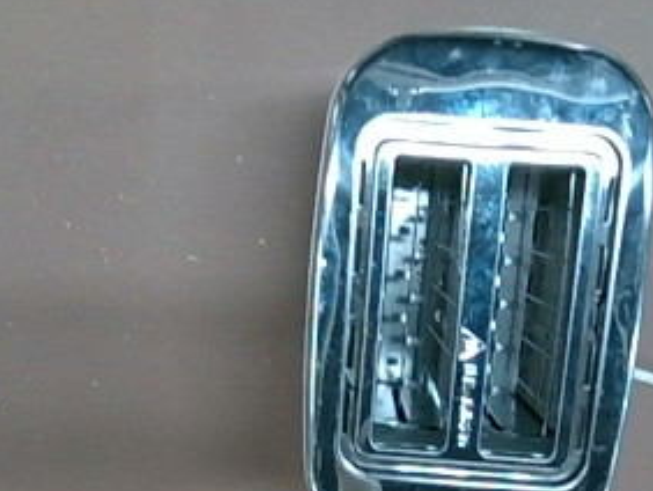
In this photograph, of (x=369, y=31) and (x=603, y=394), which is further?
(x=369, y=31)

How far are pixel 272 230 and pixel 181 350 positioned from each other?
4.04 inches

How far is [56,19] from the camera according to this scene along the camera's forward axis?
0.60 m

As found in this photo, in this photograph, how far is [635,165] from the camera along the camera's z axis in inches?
16.26

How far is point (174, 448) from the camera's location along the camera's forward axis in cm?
61.1

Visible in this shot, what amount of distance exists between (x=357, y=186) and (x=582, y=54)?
0.12 m

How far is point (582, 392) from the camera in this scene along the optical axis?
1.393 feet

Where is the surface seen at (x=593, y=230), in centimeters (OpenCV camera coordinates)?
(12.2, -0.6, 41.5)

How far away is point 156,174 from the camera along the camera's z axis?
602mm

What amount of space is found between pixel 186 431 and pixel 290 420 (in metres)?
0.07

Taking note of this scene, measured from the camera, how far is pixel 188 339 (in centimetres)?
60.7

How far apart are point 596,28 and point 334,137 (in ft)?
0.84

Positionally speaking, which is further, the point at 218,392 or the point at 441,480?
the point at 218,392

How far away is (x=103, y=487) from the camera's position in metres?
0.61

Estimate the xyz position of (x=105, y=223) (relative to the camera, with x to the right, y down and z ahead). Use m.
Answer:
(-0.148, -0.014, 0.605)

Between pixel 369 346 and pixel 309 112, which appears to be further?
pixel 309 112

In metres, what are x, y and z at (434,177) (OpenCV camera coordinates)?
(0.052, -0.032, 0.445)

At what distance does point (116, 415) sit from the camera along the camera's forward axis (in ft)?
2.00

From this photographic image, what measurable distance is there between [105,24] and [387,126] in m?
0.27

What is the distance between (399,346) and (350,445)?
9.9cm

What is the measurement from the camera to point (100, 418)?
61.1 cm
